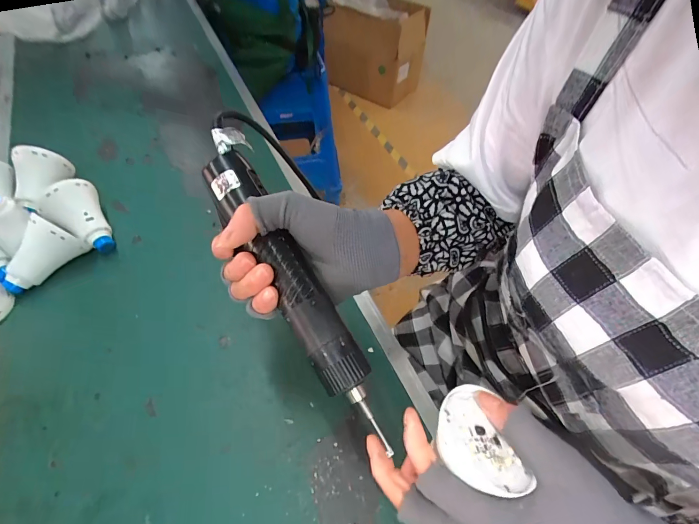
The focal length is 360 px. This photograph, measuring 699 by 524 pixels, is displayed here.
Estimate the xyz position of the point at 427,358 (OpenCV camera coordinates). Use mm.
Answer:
(104, 129, 484)

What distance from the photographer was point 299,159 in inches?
57.09

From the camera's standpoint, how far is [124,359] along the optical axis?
368mm

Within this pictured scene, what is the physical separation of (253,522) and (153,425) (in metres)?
0.127

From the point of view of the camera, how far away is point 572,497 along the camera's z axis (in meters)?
0.197

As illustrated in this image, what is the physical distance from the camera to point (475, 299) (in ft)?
1.455

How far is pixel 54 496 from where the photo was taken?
0.301 meters

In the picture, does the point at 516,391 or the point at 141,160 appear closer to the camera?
the point at 516,391

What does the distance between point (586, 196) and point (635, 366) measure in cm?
10.2

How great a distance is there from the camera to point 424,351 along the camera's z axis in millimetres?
488

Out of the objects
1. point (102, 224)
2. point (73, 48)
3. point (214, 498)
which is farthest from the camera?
point (73, 48)

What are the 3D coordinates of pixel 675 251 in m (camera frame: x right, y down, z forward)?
(0.167, -0.005, 0.185)

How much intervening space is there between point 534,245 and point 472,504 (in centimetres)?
16.8

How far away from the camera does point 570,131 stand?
0.766ft

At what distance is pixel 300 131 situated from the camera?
1.569 metres

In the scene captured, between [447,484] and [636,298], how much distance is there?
0.497 feet

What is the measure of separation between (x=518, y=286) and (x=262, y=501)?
280 mm

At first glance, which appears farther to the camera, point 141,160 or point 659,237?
point 141,160

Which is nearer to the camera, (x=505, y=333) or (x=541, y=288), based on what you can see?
(x=541, y=288)

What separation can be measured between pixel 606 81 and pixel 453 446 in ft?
0.769

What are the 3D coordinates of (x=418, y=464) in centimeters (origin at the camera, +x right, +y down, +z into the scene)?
(4.2, 12.4, 22.0)

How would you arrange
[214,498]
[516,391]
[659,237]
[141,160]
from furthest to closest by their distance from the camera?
[141,160] > [516,391] > [214,498] > [659,237]

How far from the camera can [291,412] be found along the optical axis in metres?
0.347
